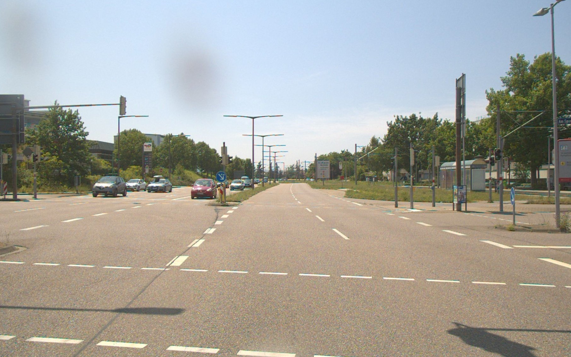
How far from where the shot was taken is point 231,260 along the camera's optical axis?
9711 mm

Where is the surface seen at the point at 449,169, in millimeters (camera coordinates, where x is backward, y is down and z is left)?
(-52358, -837, -16847)

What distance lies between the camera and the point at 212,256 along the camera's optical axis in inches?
408

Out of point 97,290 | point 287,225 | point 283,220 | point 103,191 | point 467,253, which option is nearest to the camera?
point 97,290

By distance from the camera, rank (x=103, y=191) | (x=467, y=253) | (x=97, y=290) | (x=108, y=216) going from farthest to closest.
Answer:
(x=103, y=191) → (x=108, y=216) → (x=467, y=253) → (x=97, y=290)

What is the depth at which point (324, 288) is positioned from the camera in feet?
24.0

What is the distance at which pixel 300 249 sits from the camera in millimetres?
11312

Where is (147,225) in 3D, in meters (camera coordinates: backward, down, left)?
(-16.80, 1.48, 4.52)

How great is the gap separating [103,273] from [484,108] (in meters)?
61.8

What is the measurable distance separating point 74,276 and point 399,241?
26.1 ft

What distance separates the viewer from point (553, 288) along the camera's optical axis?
24.4 ft

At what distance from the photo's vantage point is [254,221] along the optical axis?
1916 centimetres

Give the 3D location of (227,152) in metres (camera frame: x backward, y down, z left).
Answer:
(-33.30, -1.61, 3.78)

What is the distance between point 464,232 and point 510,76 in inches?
2052

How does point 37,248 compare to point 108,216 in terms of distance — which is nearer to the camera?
point 37,248

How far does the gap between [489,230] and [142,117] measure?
5340cm

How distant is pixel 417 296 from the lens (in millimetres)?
6833

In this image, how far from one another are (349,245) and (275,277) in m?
4.42

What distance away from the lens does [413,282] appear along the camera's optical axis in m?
7.71

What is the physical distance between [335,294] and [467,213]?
1927cm

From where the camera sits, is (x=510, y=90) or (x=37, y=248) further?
(x=510, y=90)

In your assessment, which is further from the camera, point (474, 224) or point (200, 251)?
point (474, 224)

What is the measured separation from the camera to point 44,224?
16597mm
